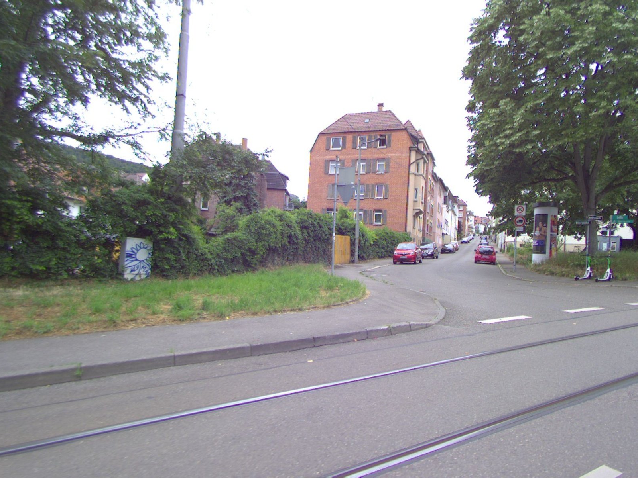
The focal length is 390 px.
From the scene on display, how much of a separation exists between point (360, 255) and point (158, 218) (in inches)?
742

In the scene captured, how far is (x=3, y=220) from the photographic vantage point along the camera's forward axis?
30.1 ft

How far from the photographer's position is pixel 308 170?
51.3 meters

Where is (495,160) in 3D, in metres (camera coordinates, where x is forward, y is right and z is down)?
(19.30, 8.69, -3.71)

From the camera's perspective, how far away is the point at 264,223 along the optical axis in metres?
15.2

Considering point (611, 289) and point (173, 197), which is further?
point (611, 289)

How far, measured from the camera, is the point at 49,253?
9.97 meters

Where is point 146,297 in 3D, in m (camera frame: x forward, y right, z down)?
(7.70, -3.38, 1.11)

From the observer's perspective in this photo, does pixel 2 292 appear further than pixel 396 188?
No

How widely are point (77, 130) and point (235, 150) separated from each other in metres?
4.85

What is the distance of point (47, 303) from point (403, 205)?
139 feet

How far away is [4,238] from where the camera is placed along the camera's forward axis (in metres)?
9.23

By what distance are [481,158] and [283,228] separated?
11.4 m

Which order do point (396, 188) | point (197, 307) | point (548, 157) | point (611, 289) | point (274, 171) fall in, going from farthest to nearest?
1. point (274, 171)
2. point (396, 188)
3. point (548, 157)
4. point (611, 289)
5. point (197, 307)

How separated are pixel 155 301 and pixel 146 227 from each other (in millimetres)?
4316

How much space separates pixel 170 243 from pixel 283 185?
2131 inches

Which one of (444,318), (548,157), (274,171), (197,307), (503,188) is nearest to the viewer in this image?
(197,307)

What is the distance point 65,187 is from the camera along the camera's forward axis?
977cm

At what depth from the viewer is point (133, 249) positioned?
11.4 meters

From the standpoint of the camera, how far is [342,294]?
9016 millimetres

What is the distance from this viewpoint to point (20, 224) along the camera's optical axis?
30.5ft

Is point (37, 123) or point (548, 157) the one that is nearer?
point (37, 123)

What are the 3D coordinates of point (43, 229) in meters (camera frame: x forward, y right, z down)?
(10.00, -7.01, -0.24)
